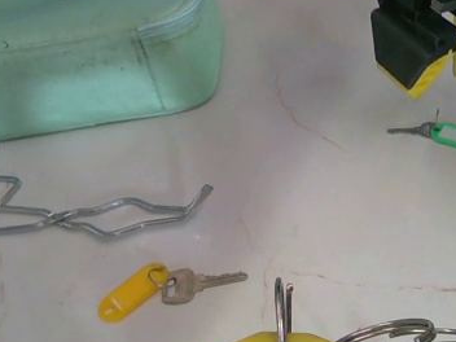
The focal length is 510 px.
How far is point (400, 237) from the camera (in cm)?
32.6
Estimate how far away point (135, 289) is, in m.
0.32
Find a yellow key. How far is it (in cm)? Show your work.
Position in the image: (122, 302)
Edges: (101, 318), (165, 267)
Apparent size = √((165 - 101)² + (318 - 267)²) = 82 px
True size ≈ 4.9 cm
Distance = focal length × true size / apparent size = 510 × 4.9 / 82 = 30.5 cm
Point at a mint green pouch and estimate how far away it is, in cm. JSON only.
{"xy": [99, 39], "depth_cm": 42.8}
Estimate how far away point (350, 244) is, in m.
0.33
